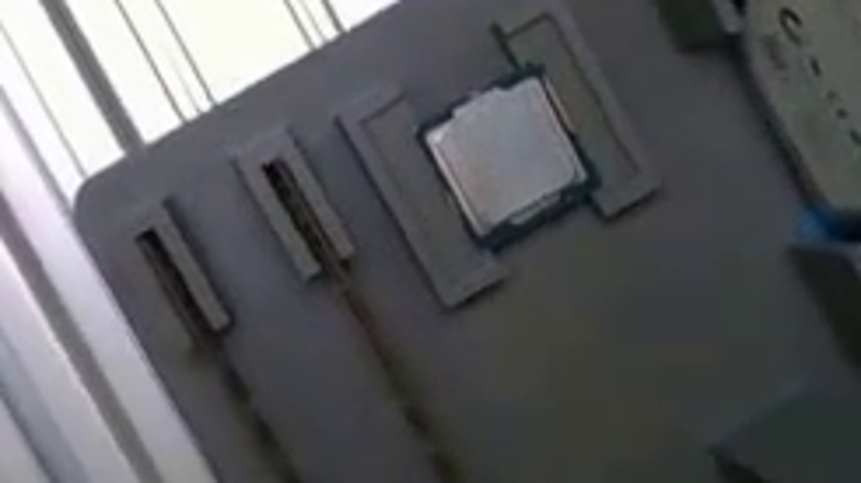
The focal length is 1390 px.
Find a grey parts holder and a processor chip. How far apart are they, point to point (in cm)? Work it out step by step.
Grey parts holder: pixel (432, 390), depth ≈ 36.5 cm
Processor chip: pixel (502, 152), depth ≈ 35.2 cm
Difference in the image plane ≈ 6.4 cm
Depth difference = 36.5 - 35.2 = 1.3 cm
Total distance = sqrt(difference in the image plane^2 + depth difference^2) = sqrt(6.4^2 + 1.3^2) = 6.5 cm
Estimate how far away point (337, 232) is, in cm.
34.3
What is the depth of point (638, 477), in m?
0.368
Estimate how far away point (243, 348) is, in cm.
36.3
